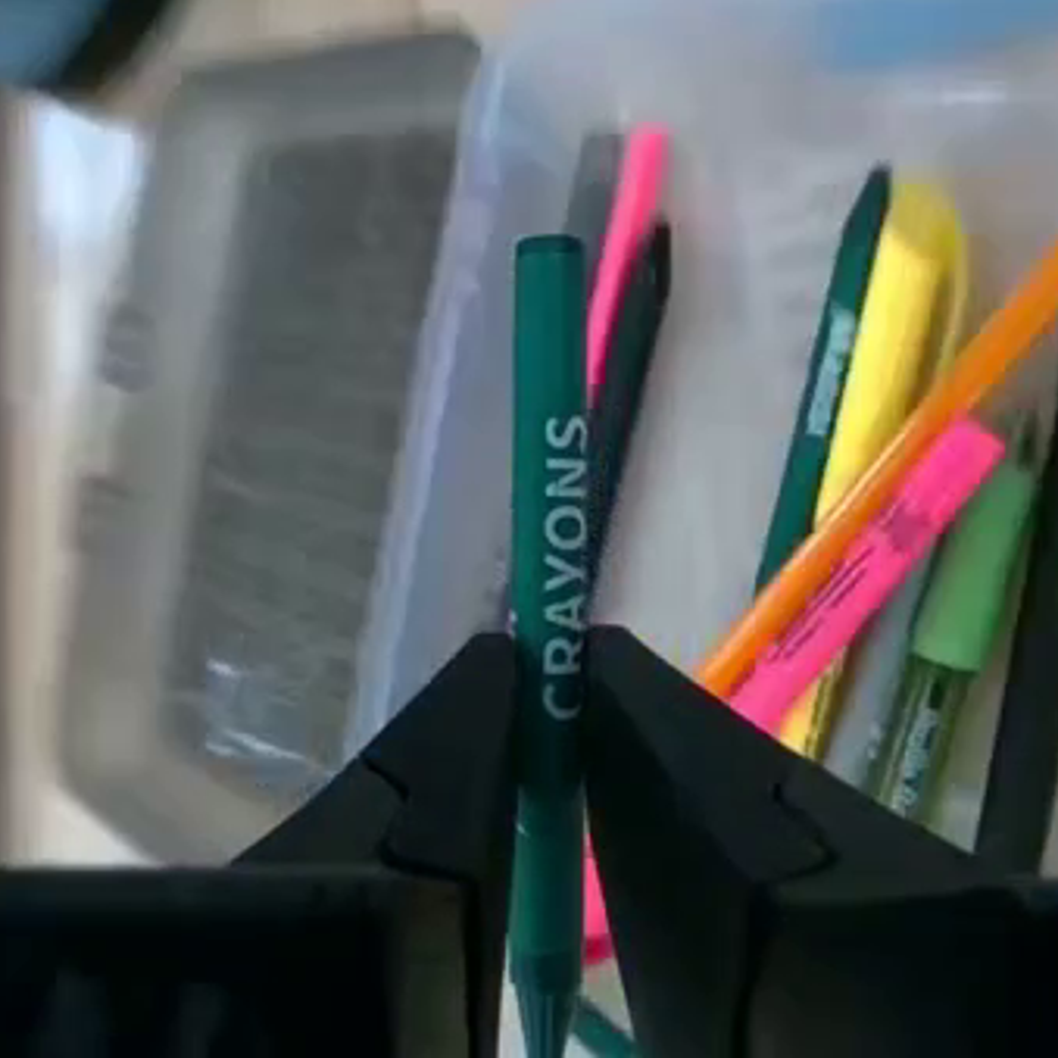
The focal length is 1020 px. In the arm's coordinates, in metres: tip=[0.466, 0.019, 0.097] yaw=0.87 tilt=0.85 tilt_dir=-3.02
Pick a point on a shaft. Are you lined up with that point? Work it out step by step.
Shaft: pixel (541, 753)
Spot straight below the gripper: (837, 687)
Gap right in the picture ≈ 0.006 m, after correcting for the viewing angle (in raw pixels, the point is left of the landing spot)
Gap up in the picture ≈ -0.007 m
Picture right, in the arm's axes = (cos(yaw), sin(yaw)) = (cos(0.87), sin(0.87)) = (0.645, 0.764)
Picture up, in the arm's axes = (-sin(yaw), cos(yaw)) = (-0.764, 0.645)
Move = gap right × picture right + gap up × picture up = 0.006 × (0.645, 0.764) + (-0.007) × (-0.764, 0.645) = (0.009, 0.000) m
Goal = tip + move = (0.466, 0.019) + (0.009, 0.000) = (0.475, 0.019) m
Length of the move = √(0.009² + 0.000²) = 0.009 m
Lined up (within 0.02 m)? 0.009 < 0.02, so yes
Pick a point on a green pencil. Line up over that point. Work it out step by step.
Green pencil: pixel (547, 529)
Spot straight below the gripper: (837, 687)
Gap right in the picture ≈ 0.008 m, after correcting for the viewing angle (in raw pixels, the point is left of the landing spot)
Gap up in the picture ≈ 0.014 m
Picture right, in the arm's axes = (cos(yaw), sin(yaw)) = (cos(0.87), sin(0.87)) = (0.645, 0.764)
Picture up, in the arm's axes = (-sin(yaw), cos(yaw)) = (-0.764, 0.645)
Move = gap right × picture right + gap up × picture up = 0.008 × (0.645, 0.764) + 0.014 × (-0.764, 0.645) = (-0.006, 0.015) m
Goal = tip + move = (0.466, 0.019) + (-0.006, 0.015) = (0.460, 0.034) m
Length of the move = √((-0.006)² + 0.015²) = 0.016 m
Lined up before the move (within 0.02 m)? 0.016 < 0.02, so yes
